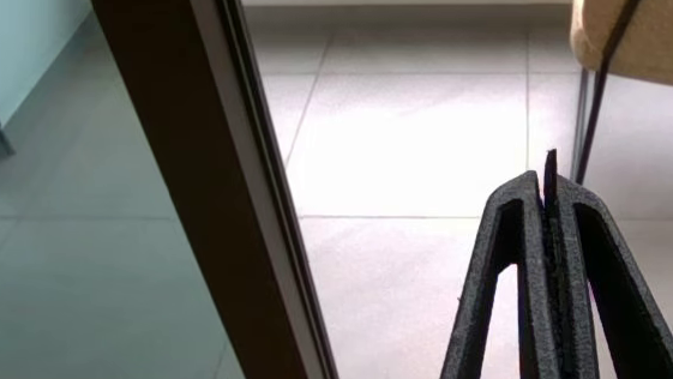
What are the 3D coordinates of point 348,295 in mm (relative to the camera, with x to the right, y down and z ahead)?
(27, 224, 1632)

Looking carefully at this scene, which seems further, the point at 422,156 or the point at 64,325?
the point at 422,156

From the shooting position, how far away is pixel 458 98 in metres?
2.077

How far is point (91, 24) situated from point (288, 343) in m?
0.419

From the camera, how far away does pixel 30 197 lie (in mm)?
857

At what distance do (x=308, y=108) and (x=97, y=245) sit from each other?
1.276m

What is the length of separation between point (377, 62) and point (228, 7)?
5.207 ft

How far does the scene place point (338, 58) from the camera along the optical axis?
228.6 cm

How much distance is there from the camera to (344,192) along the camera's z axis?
6.116 feet

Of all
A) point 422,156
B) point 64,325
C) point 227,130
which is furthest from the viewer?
point 422,156

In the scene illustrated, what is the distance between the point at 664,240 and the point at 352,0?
4.011ft

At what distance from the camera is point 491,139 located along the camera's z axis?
6.349 ft

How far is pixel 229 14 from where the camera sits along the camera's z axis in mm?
685

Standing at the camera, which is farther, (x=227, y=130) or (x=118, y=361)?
(x=118, y=361)

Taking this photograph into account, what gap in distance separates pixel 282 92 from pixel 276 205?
4.512 ft

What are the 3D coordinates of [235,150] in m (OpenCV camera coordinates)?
(-0.087, -0.033, 0.730)

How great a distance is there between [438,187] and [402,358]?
0.489 metres

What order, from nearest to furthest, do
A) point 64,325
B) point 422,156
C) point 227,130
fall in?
point 227,130
point 64,325
point 422,156

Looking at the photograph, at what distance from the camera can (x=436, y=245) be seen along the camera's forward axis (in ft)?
5.572

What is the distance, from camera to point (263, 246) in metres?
0.814

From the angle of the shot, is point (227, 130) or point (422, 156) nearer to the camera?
point (227, 130)

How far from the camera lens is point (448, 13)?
2.371 metres

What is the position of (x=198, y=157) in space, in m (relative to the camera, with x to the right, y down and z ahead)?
(-0.123, -0.027, 0.751)
